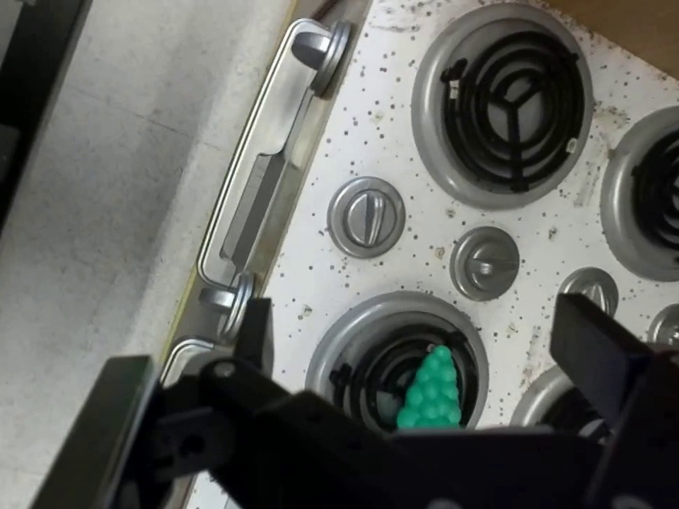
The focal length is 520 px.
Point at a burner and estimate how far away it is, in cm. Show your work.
Location: (525, 71)
Edge pixels: (504, 36), (524, 191)
Size in pixels = sqrt((524 - 504)**2 + (191 - 36)**2) = 156 px
Actual size ~ 10.6 cm
Distance from the camera = focal length * actual size / size in pixels = 520 * 10.6 / 156 = 35.3 cm
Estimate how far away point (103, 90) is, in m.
0.80
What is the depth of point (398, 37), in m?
0.34
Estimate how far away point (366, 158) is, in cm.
34.1
